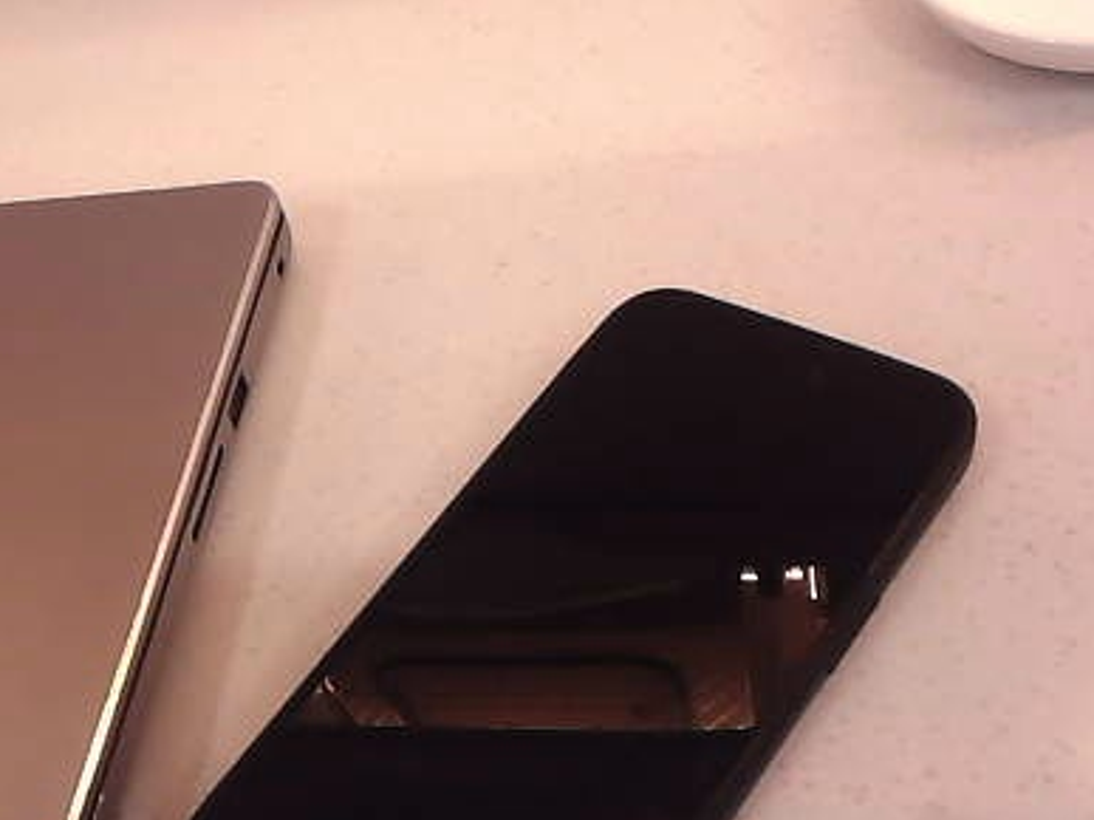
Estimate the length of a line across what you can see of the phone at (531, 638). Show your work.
Physical span ≈ 8.0 cm
Edges: (408, 556), (749, 784)
Span in pixels = √((749 − 408)² + (784 − 556)²) = 410 px
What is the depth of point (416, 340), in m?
0.312
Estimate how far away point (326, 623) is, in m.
0.268
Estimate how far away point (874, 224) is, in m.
0.298
